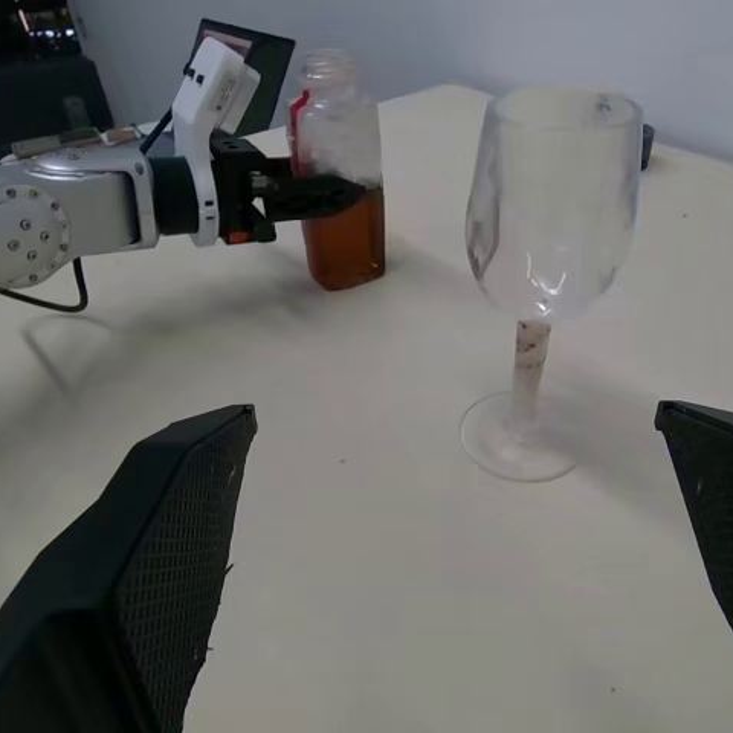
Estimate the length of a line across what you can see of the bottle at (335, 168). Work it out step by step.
Actual size ≈ 15.4 cm
Edges: (329, 50), (343, 288)
Apparent size = √((343 − 329)² + (288 − 50)²) = 238 px
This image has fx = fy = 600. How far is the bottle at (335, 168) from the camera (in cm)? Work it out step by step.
Depth = focal length × actual size / apparent size = 600 × 15.4 / 238 = 38.8 cm
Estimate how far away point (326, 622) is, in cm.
24.2
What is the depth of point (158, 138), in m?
0.367
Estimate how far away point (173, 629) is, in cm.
6.8
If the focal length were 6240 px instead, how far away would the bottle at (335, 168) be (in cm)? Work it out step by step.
Depth = focal length × actual size / apparent size = 6240 × 15.4 / 238 = 403.8 cm
